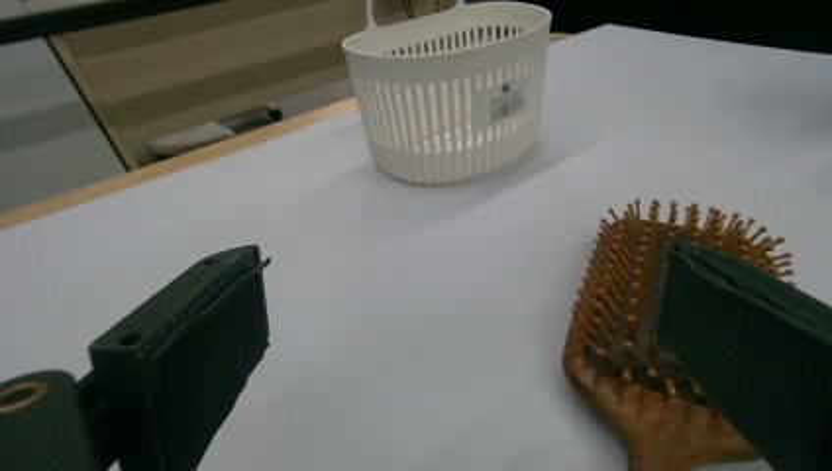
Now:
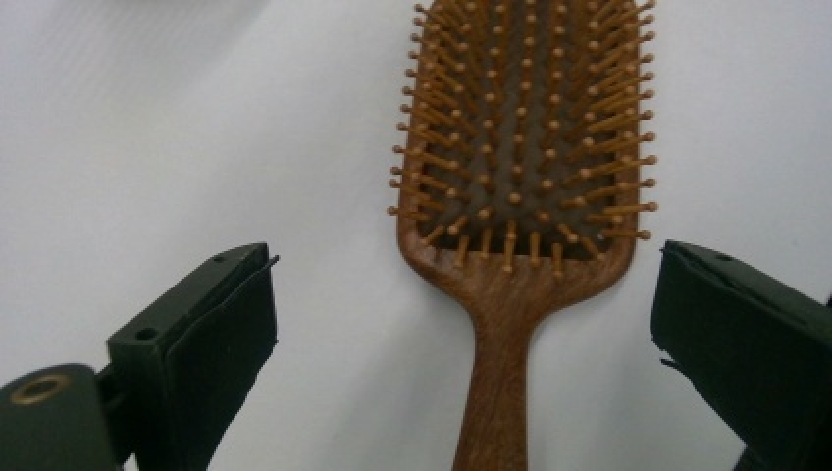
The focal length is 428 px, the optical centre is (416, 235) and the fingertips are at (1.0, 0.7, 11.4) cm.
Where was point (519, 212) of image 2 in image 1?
[677, 369]
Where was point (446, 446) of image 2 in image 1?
out of view
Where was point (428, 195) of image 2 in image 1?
[599, 329]
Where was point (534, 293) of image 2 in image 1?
[692, 432]
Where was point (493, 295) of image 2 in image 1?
[651, 421]
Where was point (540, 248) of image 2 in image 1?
[697, 397]
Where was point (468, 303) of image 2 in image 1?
[624, 423]
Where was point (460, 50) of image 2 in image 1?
[638, 250]
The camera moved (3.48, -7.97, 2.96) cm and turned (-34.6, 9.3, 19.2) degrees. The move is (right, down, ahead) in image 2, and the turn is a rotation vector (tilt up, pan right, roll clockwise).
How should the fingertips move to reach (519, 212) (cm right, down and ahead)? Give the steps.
Same point in image 1: (677, 369)
Lens distortion: small
Corrected for the turn = (677, 369) rotated by (34.6, -9.3, -19.2) degrees = (585, 25)
Parallax in y = 25 - 212 = -187 px
Pixels from centre = 25 - 235 = -210 px
Depth = (focal length × move down - pixels from centre × move ahead) / parallax = (428 × (-7.97) - (-210) × 2.96) / (-187) = (-3411.16 - (-621.6)) / (-187) = -2789.56 / (-187) = 14.9 cm
Right of the camera = (x - centre x) × depth / focal length = (519 - 416) × 14.9 / 428 = 3.6 cm
Down from the camera = (y - centre y) × depth / focal length = (212 - 235) × 14.9 / 428 = -0.8 cm
From the fingertips = (right, down, depth) - fingertips = (3.6, -0.8, 14.9) - (1.0, 0.7, 11.4) = (2.6, -1.5, 3.5) cm
If I closed now, would that point be between the fingertips? no
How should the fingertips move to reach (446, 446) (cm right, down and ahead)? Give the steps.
Same point in image 1: out of view, so can't triangulate
Depth ≈ 14.8 cm
Right of the camera = (x - centre x) × depth / focal length = (446 - 416) × 14.8 / 428 = 1.0 cm
Down from the camera = (y - centre y) × depth / focal length = (446 - 235) × 14.8 / 428 = 7.3 cm
From the fingertips = (right, down, depth) - fingertips = (1.0, 7.3, 14.8) - (1.0, 0.7, 11.4) = (0.0, 6.6, 3.4) cm
If I closed now, would that point be between the fingertips? no
